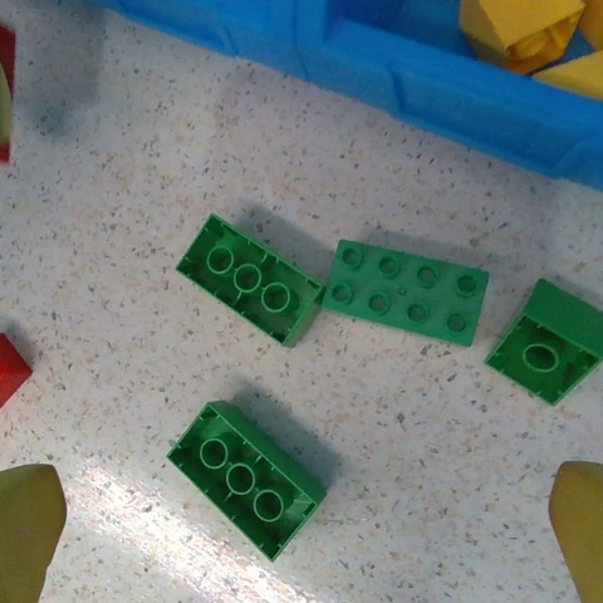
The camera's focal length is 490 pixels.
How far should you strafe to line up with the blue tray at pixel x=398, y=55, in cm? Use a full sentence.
Compared with the fingertips, the blue tray at pixel x=398, y=55 sits off to the side by 3.5 centimeters right.

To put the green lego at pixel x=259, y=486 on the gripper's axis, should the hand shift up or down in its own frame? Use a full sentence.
To aim directly at the green lego at pixel x=259, y=486, the end effector must shift, in its own frame, down.

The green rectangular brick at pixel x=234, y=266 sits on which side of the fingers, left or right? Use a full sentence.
To reach the green rectangular brick at pixel x=234, y=266, the hand has to go left.

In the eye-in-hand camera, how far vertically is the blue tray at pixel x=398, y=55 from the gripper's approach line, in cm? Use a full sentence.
From the hand camera's perspective, the blue tray at pixel x=398, y=55 is offset from the gripper centerline by 7.5 centimeters up.

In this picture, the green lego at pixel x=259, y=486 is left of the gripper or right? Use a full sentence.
To reach the green lego at pixel x=259, y=486, the hand has to go left.

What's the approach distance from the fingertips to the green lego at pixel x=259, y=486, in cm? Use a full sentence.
The approach depth from the fingertips to the green lego at pixel x=259, y=486 is about 8.5 centimeters.

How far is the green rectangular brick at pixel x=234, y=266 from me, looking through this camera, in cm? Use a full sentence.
From the lens, the green rectangular brick at pixel x=234, y=266 is about 22.3 centimeters away.

